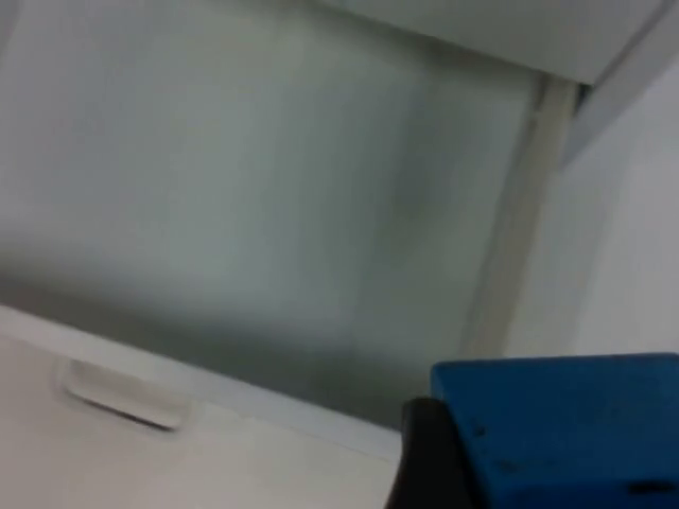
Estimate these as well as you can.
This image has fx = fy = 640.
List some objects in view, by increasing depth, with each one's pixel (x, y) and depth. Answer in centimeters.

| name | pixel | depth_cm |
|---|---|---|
| white drawer | [58, 451] | 32.2 |
| white drawer | [289, 212] | 34.7 |

